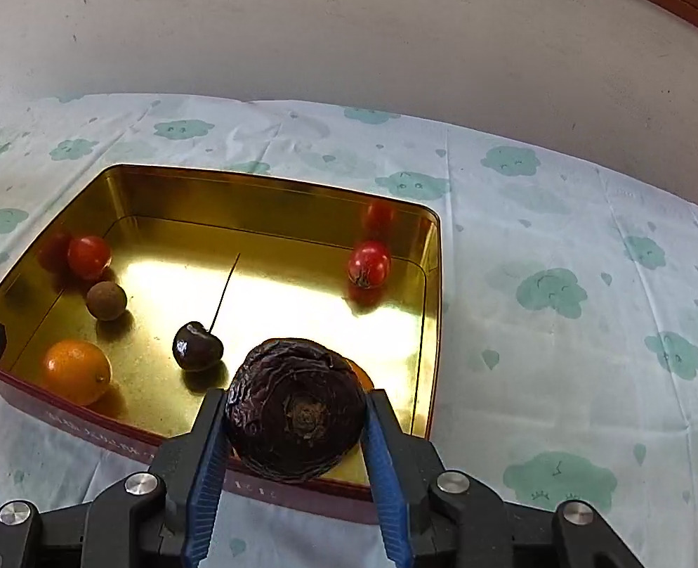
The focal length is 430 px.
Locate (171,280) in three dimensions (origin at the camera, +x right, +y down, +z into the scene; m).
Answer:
(-0.116, -0.003, 0.266)

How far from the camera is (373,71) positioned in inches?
21.00

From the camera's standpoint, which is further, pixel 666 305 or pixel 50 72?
pixel 50 72

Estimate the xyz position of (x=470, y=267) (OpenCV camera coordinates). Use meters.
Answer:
(0.087, -0.012, 0.300)

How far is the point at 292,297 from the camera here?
0.266 metres

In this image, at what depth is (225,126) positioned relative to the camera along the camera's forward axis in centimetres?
41.2

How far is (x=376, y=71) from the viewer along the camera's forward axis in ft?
1.749

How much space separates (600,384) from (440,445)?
12.1 cm

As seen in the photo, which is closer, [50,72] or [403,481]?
[403,481]

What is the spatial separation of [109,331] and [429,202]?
0.261 meters

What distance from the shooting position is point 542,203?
370mm

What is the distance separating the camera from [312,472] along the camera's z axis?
4.14 inches

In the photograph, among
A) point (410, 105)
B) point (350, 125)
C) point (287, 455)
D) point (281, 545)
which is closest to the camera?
point (287, 455)

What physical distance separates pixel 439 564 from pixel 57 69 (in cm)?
86.2

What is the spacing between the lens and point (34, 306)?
217 mm

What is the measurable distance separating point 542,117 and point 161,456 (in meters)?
0.606

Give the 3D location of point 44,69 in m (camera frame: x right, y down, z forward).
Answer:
(-0.547, -0.406, 0.578)

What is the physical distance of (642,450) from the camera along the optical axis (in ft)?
0.683

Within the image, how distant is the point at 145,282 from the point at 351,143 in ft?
0.786

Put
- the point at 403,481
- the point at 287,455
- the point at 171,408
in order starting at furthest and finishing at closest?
the point at 171,408 → the point at 287,455 → the point at 403,481

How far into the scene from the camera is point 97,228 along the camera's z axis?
27.3 centimetres

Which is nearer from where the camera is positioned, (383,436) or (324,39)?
(383,436)

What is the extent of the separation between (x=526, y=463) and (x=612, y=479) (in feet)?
0.198
